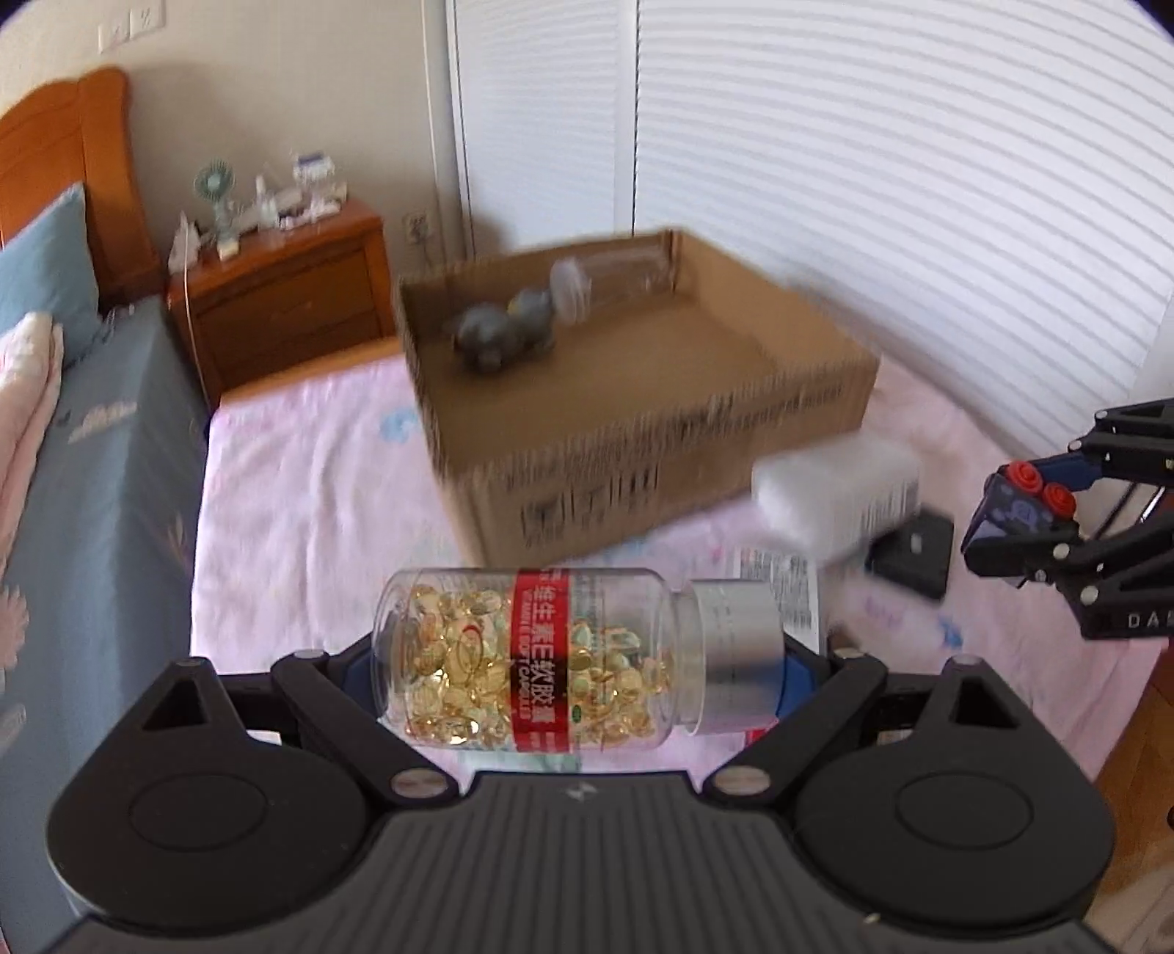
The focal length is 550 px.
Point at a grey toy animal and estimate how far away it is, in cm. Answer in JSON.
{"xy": [495, 336], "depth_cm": 35.4}
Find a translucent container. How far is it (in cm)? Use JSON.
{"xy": [527, 660], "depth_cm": 10.6}
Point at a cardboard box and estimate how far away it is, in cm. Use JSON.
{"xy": [564, 472], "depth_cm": 23.5}
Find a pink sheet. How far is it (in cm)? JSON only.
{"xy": [320, 492], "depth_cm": 32.1}
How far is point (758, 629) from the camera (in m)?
0.111
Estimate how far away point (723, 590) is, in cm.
12.1
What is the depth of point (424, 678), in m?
0.106
